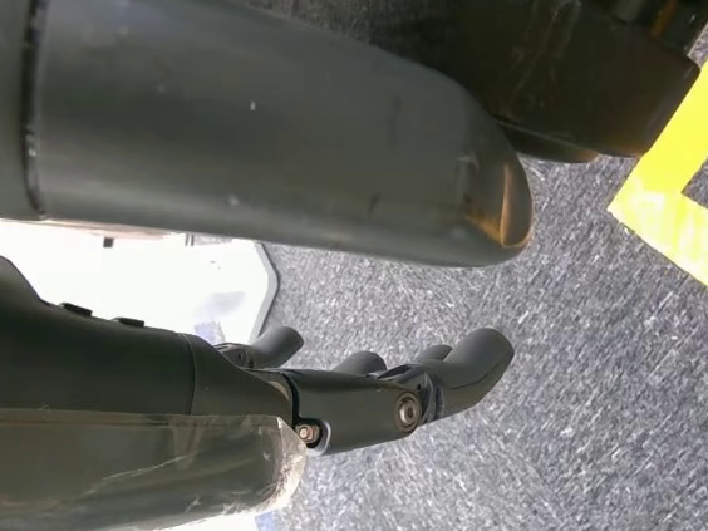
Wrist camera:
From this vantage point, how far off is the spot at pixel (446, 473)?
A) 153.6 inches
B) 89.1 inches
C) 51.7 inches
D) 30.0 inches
D
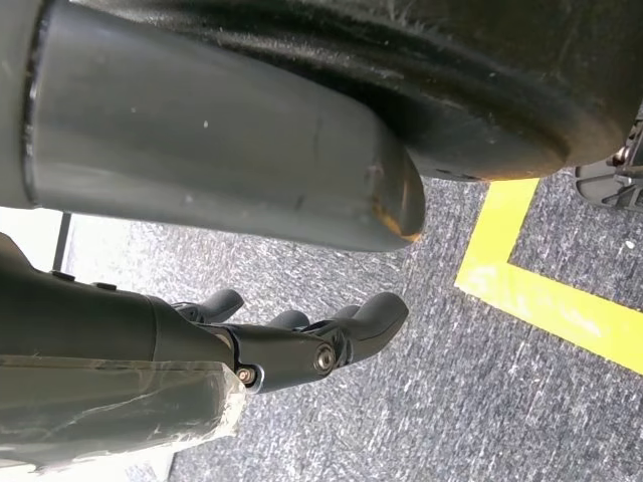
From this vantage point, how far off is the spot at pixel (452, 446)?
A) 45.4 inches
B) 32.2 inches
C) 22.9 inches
C
